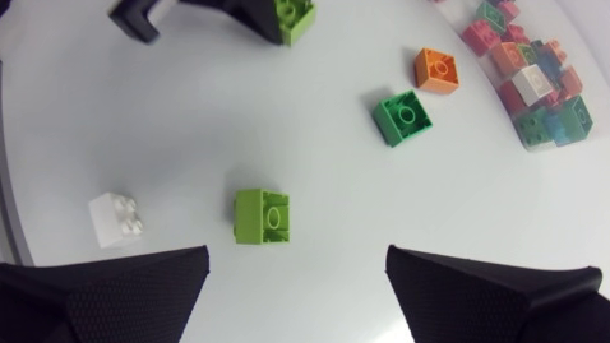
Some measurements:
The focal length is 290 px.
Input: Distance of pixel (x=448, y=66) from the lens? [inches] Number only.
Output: 8.6
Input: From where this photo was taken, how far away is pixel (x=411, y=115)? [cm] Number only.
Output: 20.1
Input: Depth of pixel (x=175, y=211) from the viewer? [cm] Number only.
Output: 18.5
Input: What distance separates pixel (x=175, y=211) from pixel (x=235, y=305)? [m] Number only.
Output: 0.077
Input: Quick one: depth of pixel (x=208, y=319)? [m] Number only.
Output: 0.172
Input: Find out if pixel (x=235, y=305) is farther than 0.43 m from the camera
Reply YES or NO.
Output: NO
